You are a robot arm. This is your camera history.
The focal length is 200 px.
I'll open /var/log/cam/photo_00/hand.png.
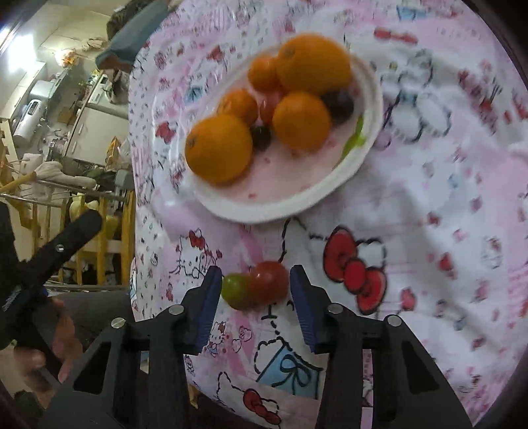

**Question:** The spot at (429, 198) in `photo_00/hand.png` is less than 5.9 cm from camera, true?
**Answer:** No

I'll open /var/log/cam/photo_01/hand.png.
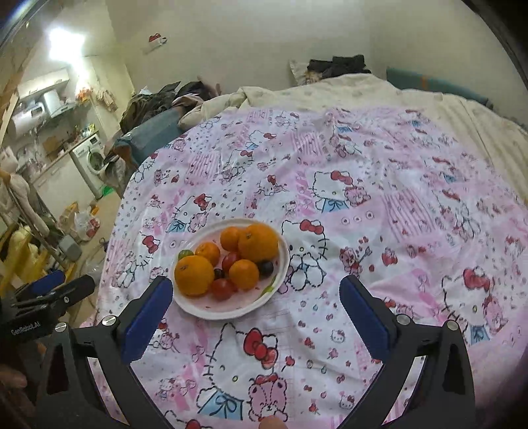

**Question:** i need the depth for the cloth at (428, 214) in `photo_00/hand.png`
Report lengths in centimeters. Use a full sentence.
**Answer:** The camera sees the cloth at (428, 214) in `photo_00/hand.png` at a depth of 8.4 cm.

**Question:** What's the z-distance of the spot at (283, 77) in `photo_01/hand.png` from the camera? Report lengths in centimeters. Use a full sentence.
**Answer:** Along the camera's viewing axis, the spot at (283, 77) in `photo_01/hand.png` is 132.1 cm out.

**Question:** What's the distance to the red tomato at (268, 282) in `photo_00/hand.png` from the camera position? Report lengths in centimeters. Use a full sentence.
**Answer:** The camera's distance to the red tomato at (268, 282) in `photo_00/hand.png` comes out to 14.2 cm.

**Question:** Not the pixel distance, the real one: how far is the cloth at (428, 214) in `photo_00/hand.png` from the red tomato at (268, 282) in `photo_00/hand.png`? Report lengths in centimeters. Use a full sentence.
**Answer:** Going straight from the cloth at (428, 214) in `photo_00/hand.png` to the red tomato at (268, 282) in `photo_00/hand.png` covers 11.6 cm.

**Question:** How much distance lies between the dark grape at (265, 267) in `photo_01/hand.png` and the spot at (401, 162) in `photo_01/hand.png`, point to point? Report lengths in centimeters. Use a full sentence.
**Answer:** As the crow flies, the dark grape at (265, 267) in `photo_01/hand.png` to the spot at (401, 162) in `photo_01/hand.png` is 40.8 cm.

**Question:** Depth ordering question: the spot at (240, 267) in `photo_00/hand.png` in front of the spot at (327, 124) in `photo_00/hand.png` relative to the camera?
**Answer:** No

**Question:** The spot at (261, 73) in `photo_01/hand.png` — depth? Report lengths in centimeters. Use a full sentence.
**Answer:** The spot at (261, 73) in `photo_01/hand.png` has a depth from the camera of 129.2 cm.

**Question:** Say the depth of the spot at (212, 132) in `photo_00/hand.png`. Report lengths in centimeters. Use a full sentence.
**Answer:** From the lens, the spot at (212, 132) in `photo_00/hand.png` is about 14.6 cm away.

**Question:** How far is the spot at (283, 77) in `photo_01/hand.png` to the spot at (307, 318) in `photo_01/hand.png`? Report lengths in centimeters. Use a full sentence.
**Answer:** The spot at (283, 77) in `photo_01/hand.png` and the spot at (307, 318) in `photo_01/hand.png` sit about 166.6 cm from each other.

